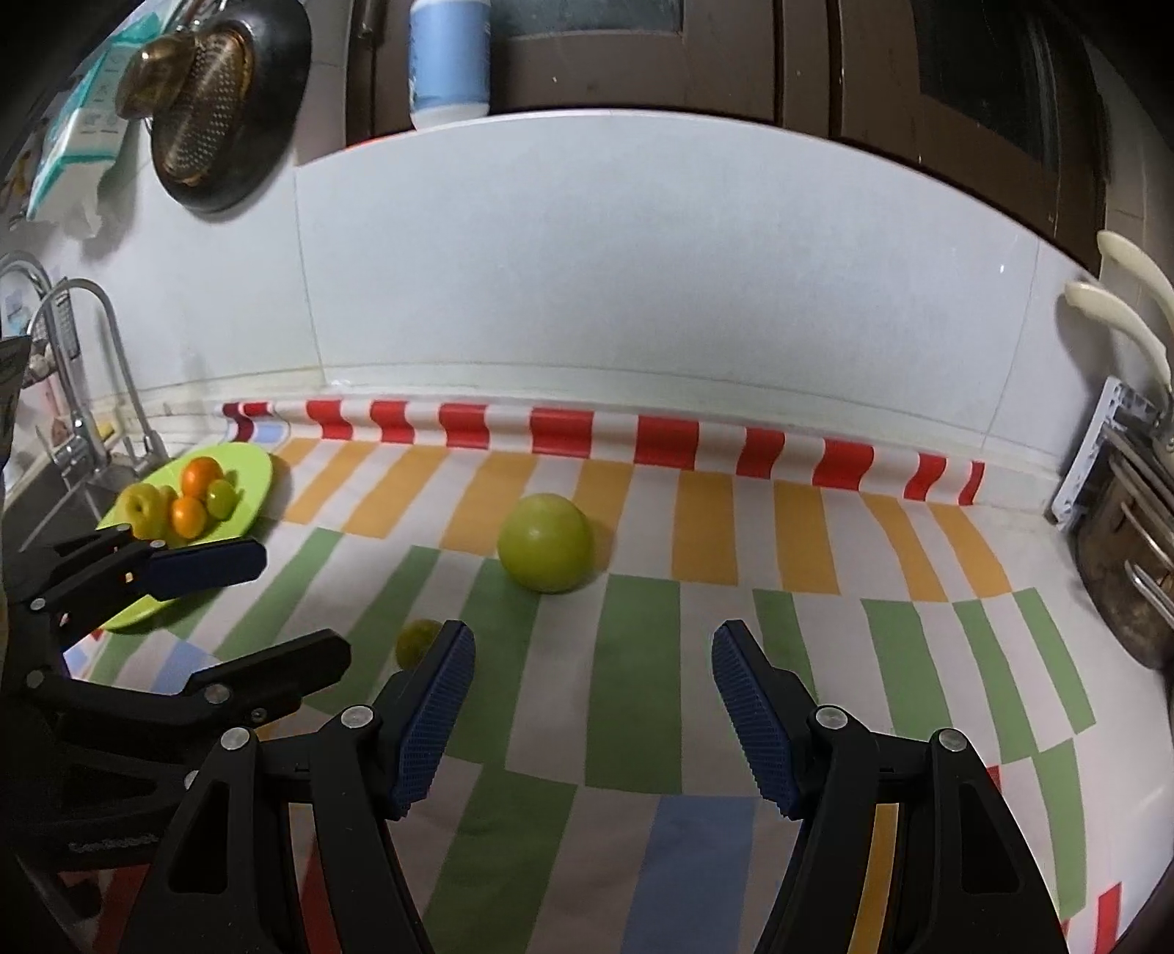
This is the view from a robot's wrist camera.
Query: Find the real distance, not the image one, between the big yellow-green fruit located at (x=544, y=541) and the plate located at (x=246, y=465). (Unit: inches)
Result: Around 11.2in
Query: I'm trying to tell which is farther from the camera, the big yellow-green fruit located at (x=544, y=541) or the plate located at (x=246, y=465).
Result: The plate
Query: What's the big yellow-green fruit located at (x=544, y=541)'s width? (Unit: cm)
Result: Around 4.8cm
